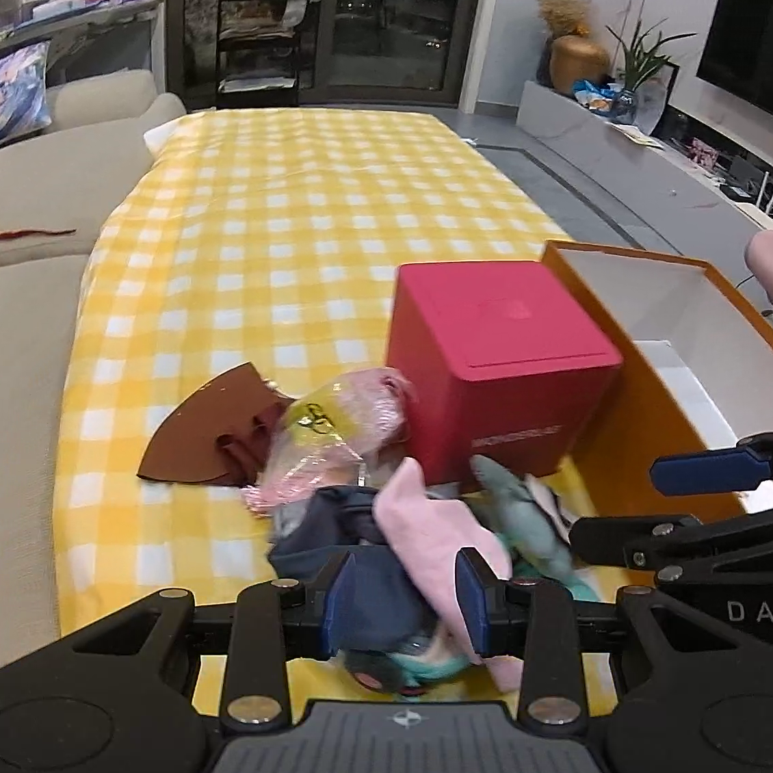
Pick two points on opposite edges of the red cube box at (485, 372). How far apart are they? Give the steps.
Physical size ≈ 13.4 cm
Opposite edges: (404, 374), (616, 371)
Apparent size = sqrt((616 - 404)^2 + (374 - 371)^2) = 212 px
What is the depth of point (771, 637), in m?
0.089
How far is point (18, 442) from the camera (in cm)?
33.3
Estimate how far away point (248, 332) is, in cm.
43.4
